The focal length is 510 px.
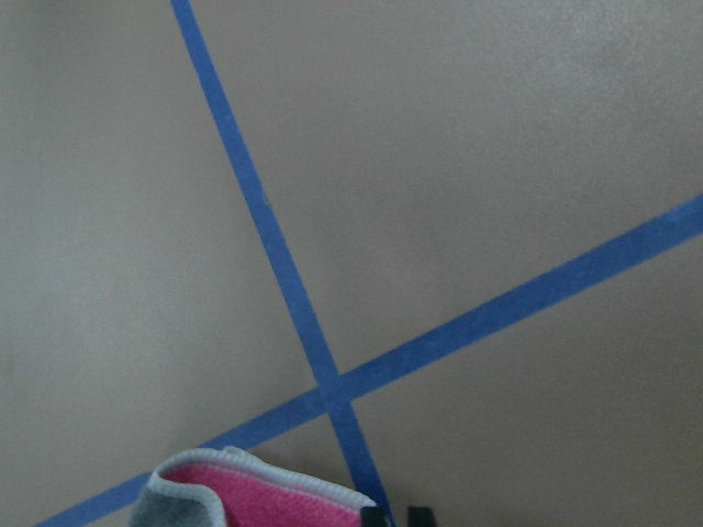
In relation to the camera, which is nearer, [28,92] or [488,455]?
[488,455]

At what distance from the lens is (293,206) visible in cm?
21.1

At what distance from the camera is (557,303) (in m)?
0.162

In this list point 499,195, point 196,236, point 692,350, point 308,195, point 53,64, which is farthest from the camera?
point 53,64

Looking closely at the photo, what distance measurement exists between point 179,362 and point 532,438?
14.9 centimetres

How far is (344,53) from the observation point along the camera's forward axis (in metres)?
0.211

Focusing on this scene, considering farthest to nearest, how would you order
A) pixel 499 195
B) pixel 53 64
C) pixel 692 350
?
pixel 53 64
pixel 499 195
pixel 692 350

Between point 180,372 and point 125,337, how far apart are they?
0.039 meters

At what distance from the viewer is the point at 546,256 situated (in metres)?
0.166

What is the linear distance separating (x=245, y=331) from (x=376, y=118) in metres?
0.102

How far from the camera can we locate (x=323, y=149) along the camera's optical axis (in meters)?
0.209

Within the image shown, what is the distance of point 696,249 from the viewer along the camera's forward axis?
0.148 m

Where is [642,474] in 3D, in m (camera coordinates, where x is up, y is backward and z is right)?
(-0.062, -0.146, 0.084)

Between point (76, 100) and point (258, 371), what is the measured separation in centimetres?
19.6

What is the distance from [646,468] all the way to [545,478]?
28mm

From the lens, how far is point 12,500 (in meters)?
0.261

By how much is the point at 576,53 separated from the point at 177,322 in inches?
7.57

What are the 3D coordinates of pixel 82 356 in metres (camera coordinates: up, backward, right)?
(-0.047, -0.253, -0.134)

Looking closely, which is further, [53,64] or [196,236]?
[53,64]

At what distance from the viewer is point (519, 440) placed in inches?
6.35

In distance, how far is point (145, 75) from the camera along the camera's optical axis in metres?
0.263

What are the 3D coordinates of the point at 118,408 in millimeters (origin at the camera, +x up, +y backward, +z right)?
(-69, -238, -110)
